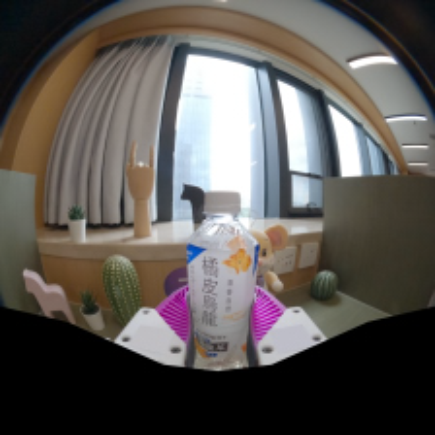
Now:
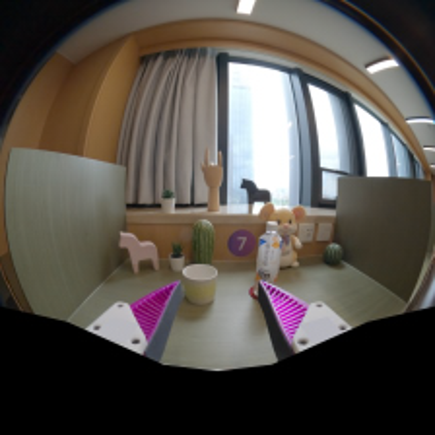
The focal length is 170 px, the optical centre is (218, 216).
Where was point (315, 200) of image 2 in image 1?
[284, 210]
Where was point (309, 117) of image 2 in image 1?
[276, 114]
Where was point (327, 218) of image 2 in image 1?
[311, 236]
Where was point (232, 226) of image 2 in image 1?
[167, 262]
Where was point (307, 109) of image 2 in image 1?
[274, 105]
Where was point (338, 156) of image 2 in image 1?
[308, 159]
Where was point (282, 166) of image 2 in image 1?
[242, 171]
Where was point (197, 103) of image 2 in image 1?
[139, 94]
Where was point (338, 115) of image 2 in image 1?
[309, 114]
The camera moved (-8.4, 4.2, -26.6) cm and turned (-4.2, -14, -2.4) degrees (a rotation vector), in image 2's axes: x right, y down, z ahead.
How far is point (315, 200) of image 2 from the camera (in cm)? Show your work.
Same point in image 1: (284, 210)
Lens distortion: too large to triangulate
Estimated depth ≈ 123.4 cm
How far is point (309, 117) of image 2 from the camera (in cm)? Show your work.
Same point in image 1: (276, 114)
Lens distortion: too large to triangulate
Estimated depth ≈ 112.7 cm
